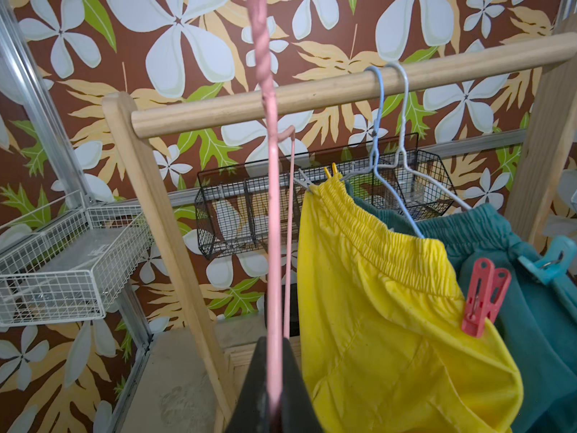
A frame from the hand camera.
The distance from the camera to the spot at pixel (258, 261) is 28.4 inches.
The estimated depth of the spot at pixel (141, 282) from the camera is 26.9 inches.
Looking through the camera, the spot at pixel (108, 39) is about 18.3 inches away.
Seen from the camera, the spot at pixel (452, 234) lies at a depth of 9.9 inches.
The nearer to the camera, of the spot at pixel (66, 118) and the spot at pixel (73, 302), is the spot at pixel (73, 302).
